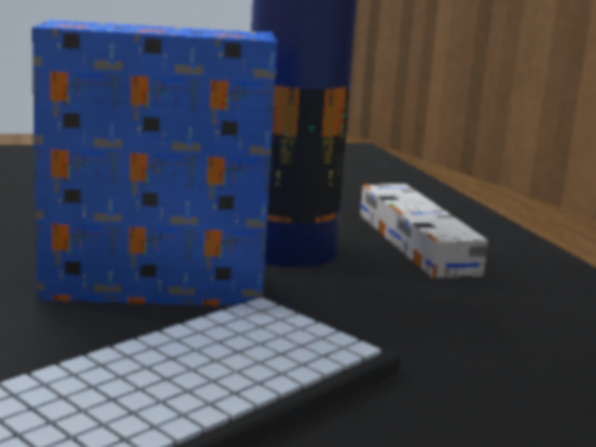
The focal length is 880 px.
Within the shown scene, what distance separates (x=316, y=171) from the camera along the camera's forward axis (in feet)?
2.420

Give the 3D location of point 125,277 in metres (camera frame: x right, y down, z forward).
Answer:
(-0.128, 0.040, 0.653)

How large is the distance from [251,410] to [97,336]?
16.0cm

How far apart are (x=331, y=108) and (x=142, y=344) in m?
0.272

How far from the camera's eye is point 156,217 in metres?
0.642

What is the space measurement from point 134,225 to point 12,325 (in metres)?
0.109

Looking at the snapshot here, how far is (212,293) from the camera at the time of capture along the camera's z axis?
2.174 ft

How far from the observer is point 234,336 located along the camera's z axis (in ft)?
1.905

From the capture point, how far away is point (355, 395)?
0.546m

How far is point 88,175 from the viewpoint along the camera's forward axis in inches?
24.73

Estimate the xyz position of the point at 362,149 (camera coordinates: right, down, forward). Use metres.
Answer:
(0.091, -0.105, 1.240)

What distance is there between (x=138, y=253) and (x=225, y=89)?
13.7 centimetres

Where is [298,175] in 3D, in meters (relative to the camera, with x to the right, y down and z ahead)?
(-0.001, -0.040, 0.734)

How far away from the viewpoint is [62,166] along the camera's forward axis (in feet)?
2.050

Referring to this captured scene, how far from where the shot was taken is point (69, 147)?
62.1 centimetres

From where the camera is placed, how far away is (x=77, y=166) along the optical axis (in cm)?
62.6

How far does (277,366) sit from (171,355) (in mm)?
66
